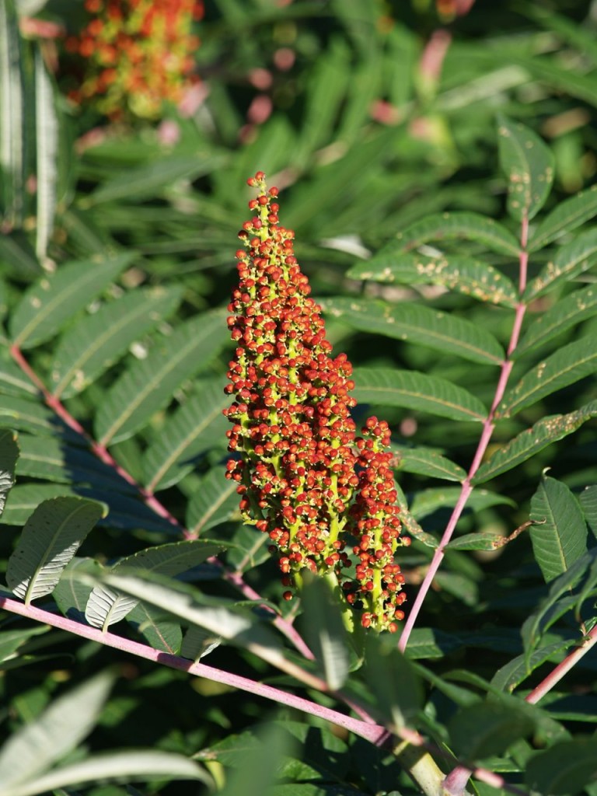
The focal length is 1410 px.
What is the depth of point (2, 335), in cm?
61.1
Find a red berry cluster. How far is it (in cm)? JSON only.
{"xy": [307, 430], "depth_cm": 46.2}
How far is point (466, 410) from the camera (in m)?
0.542
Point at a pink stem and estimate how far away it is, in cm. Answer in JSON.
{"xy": [481, 448], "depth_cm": 52.6}
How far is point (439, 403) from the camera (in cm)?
54.0
